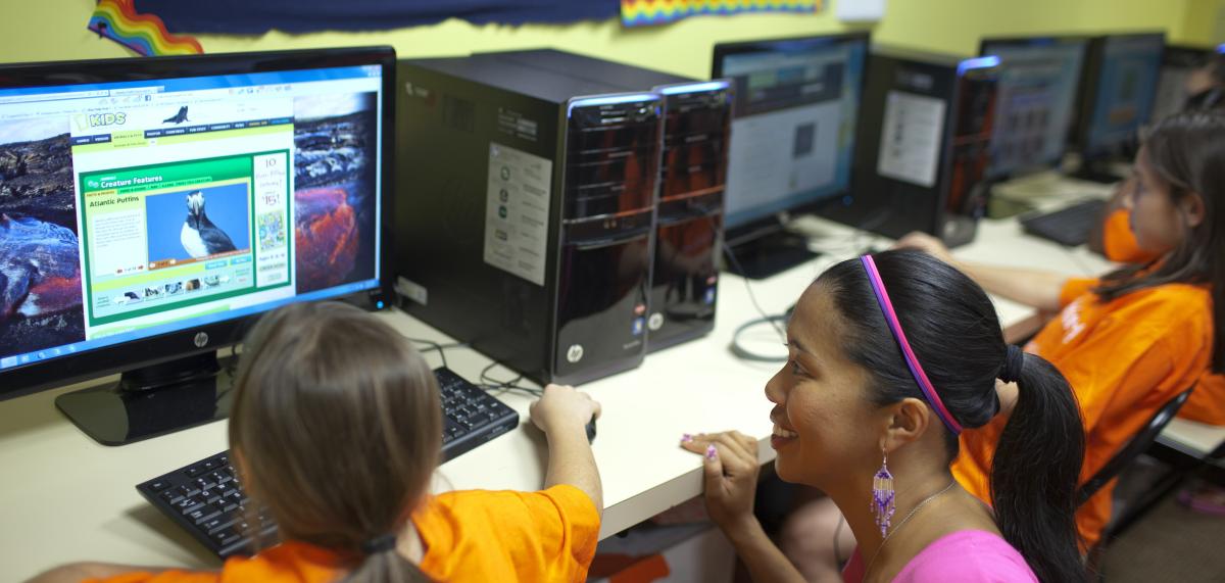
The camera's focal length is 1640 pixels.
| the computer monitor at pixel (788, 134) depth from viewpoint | 2.36 m |
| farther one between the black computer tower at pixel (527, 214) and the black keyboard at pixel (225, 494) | the black computer tower |
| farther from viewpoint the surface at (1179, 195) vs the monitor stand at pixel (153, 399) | the surface at (1179, 195) |
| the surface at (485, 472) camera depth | 1.67 m |
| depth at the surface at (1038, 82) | 2.80 m |
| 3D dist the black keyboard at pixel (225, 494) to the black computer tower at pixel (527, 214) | 0.47 m |
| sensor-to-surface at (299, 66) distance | 1.69 m |
